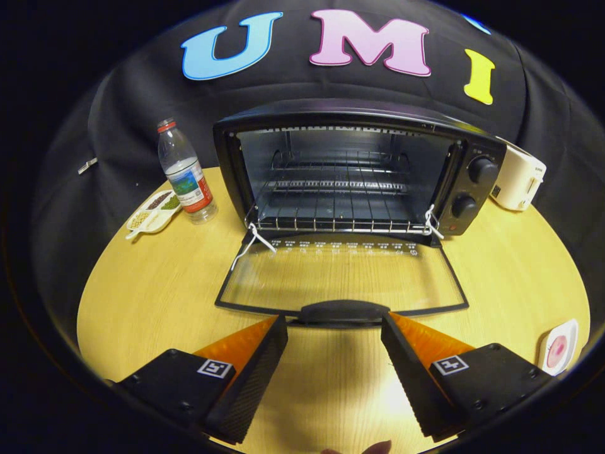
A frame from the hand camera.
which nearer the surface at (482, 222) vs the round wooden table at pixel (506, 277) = The round wooden table at pixel (506, 277)
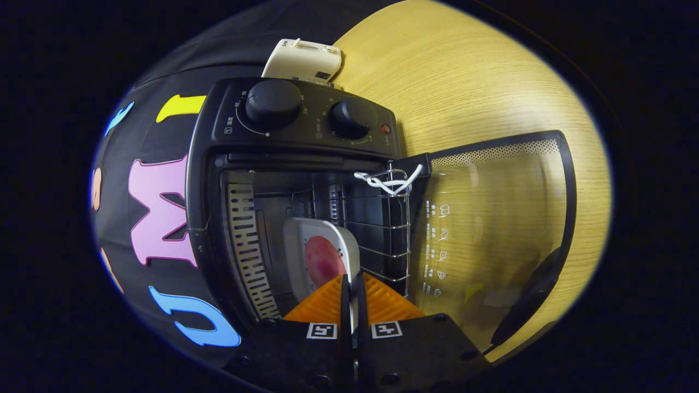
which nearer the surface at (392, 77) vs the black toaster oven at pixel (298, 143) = The black toaster oven at pixel (298, 143)
